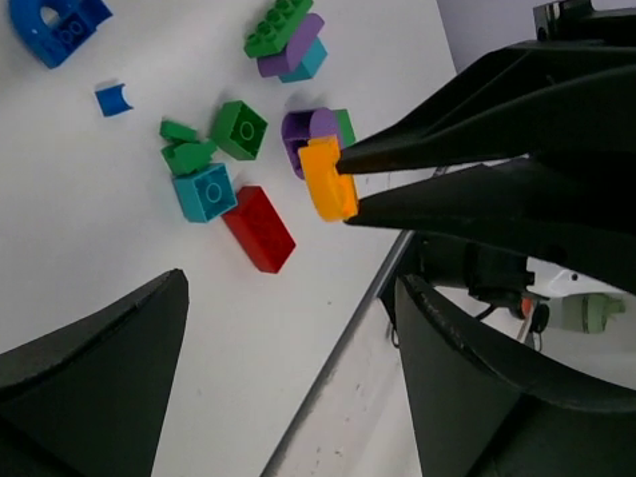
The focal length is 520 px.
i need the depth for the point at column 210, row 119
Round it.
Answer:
15in.
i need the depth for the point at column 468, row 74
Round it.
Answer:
8in.
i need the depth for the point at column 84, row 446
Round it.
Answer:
3in.
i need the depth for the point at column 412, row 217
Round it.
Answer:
7in.
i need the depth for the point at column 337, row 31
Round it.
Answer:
19in.
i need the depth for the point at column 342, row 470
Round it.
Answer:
21in.
